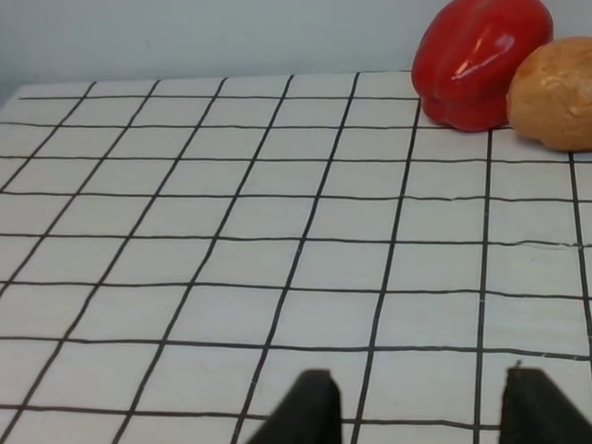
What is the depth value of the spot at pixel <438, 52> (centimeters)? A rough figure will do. 45
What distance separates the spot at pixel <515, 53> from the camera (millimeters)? 429
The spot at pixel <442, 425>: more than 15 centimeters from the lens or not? yes
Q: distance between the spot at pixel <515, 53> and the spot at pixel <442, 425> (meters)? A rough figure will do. 0.23
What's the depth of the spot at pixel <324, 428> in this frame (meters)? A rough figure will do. 0.10
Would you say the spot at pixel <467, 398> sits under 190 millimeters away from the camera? no
